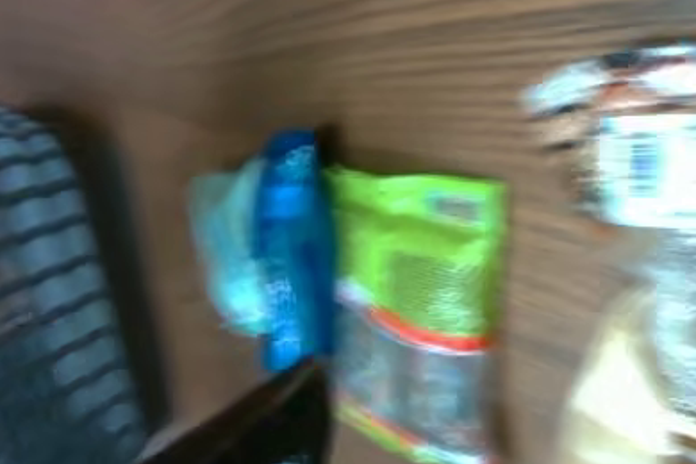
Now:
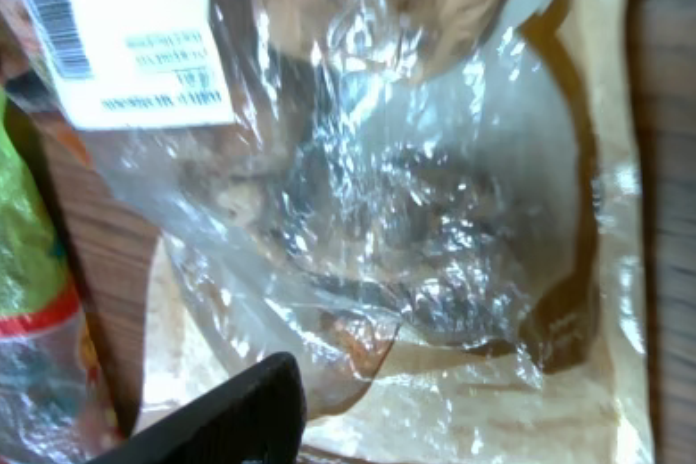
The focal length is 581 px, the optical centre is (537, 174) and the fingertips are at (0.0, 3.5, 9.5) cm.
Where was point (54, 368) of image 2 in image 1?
[473, 383]
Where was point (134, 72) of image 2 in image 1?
[693, 197]
